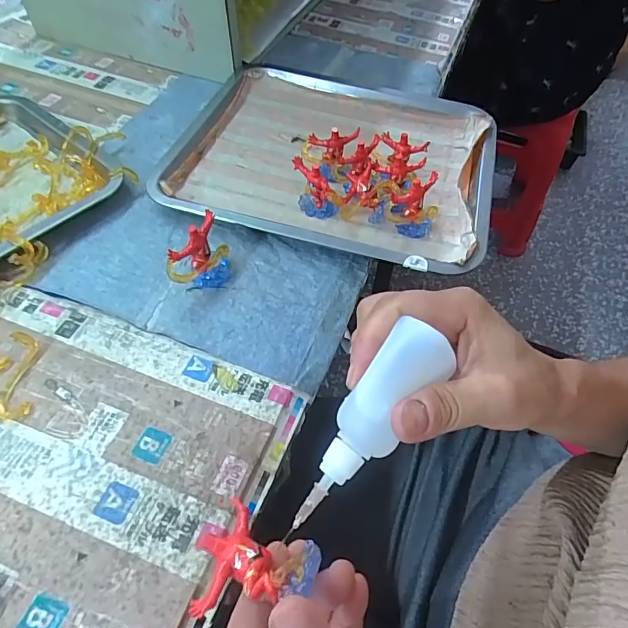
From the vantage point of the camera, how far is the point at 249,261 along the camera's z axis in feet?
1.275

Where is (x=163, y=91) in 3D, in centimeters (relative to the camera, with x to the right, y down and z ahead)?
(-17.8, -26.7, 52.9)

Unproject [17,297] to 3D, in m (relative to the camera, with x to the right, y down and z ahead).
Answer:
(-0.229, -0.014, 0.364)

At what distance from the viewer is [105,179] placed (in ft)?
1.398

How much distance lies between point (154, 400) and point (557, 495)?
27.9 centimetres

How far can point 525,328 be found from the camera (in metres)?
1.188

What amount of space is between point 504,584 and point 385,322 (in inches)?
7.76

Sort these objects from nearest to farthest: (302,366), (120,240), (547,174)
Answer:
(302,366)
(120,240)
(547,174)

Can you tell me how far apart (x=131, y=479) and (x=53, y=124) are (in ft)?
1.199

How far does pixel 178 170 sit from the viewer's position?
431 mm

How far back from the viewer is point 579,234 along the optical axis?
4.518ft

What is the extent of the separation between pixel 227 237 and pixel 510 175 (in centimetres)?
142.2

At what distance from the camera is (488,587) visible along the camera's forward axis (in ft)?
0.973

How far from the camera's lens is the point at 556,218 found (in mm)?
1419

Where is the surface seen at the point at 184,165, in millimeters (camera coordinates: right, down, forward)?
(-126, -147, 438)

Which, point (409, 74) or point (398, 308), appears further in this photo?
point (409, 74)

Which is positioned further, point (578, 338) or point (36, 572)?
point (578, 338)

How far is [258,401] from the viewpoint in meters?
0.323

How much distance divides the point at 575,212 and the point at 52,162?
1.526 meters

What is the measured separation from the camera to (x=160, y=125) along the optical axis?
49.0cm

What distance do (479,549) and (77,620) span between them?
0.251m

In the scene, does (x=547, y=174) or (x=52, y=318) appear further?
(x=547, y=174)

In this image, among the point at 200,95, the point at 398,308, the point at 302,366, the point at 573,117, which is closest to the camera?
the point at 398,308
